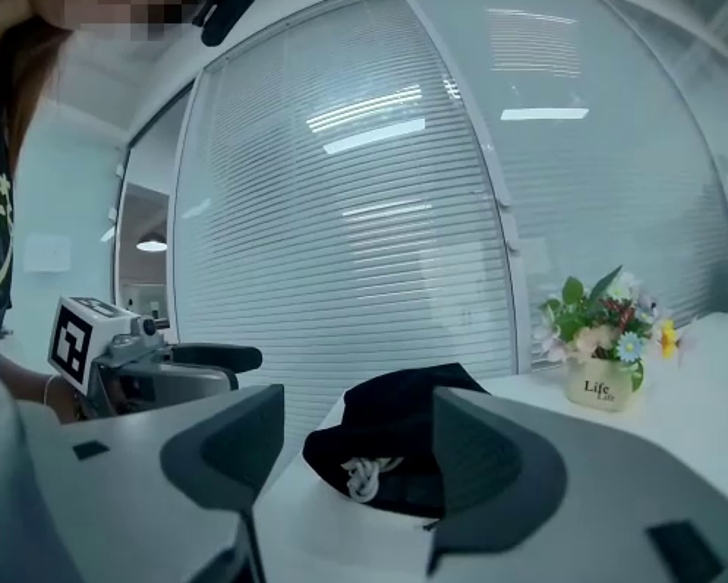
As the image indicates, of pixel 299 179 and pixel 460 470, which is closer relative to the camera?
pixel 460 470

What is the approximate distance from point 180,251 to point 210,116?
2.027 ft

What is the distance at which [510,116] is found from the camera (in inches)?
15.92

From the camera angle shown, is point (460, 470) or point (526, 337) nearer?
point (460, 470)

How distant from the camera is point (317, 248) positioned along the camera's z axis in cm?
55.7

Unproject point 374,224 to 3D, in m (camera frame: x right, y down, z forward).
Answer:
(0.026, -0.162, 0.522)

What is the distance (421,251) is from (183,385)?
48.1cm

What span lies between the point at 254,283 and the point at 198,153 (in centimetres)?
66.3

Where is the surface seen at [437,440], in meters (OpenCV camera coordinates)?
(0.031, 0.063, 0.083)

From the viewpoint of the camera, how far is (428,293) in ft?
1.621

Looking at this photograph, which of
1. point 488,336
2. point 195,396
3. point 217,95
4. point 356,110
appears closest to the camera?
point 195,396

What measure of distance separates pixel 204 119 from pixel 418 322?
120.2 cm

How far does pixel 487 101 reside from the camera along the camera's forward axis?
416 mm

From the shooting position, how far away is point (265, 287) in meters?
0.592

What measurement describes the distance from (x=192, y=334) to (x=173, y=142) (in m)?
1.199

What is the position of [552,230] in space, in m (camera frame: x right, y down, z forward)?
(0.420, -0.130, 0.395)

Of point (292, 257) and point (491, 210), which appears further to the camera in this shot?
point (292, 257)

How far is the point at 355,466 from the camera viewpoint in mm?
191

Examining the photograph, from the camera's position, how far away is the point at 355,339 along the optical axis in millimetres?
534

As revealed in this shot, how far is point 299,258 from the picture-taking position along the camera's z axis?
0.569 m

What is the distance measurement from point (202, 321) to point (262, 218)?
0.413 meters

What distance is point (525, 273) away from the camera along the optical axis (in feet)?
1.357

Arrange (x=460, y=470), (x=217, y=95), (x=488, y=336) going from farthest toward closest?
(x=217, y=95) → (x=488, y=336) → (x=460, y=470)
